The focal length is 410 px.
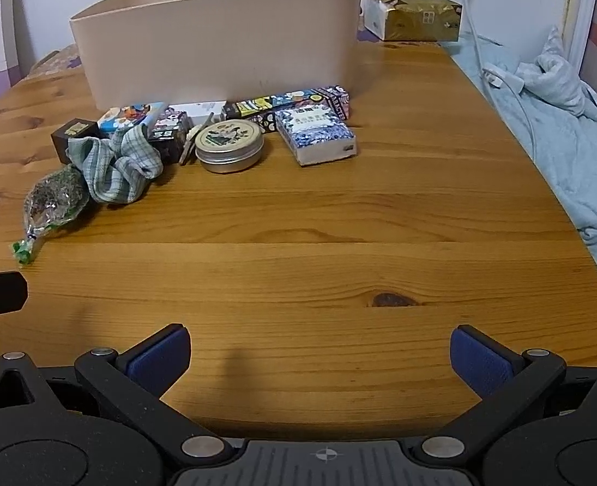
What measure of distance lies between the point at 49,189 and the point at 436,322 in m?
0.27

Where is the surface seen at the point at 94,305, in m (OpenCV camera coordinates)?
(-0.119, 0.036, 0.215)

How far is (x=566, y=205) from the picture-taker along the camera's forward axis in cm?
40.9

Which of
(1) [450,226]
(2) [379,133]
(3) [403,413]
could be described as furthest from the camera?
(2) [379,133]

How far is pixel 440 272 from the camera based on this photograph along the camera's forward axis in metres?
0.22

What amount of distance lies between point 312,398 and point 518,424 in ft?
0.39

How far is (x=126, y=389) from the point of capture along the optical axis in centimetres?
7.5

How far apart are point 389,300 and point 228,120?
7.89 inches

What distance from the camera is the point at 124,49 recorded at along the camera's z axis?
1.050 ft

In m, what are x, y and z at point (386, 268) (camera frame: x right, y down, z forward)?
(0.049, 0.015, 0.225)

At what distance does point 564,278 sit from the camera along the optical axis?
210mm

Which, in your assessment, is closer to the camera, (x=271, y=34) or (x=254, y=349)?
(x=254, y=349)

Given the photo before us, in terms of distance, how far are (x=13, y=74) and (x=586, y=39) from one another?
120.3 cm

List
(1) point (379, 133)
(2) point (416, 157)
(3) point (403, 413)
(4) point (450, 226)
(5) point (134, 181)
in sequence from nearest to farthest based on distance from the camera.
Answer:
(3) point (403, 413) → (4) point (450, 226) → (5) point (134, 181) → (2) point (416, 157) → (1) point (379, 133)

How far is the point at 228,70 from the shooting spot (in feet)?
1.12

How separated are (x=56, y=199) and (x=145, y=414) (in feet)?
0.79

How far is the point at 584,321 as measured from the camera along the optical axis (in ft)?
0.61

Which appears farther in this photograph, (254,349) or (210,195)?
(210,195)

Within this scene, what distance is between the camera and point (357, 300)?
211 millimetres

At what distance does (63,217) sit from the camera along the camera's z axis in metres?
0.25

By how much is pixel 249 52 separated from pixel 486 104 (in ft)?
0.82

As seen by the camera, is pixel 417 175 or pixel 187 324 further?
pixel 417 175

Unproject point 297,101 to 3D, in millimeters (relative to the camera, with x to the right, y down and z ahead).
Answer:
(-2, -121, 336)
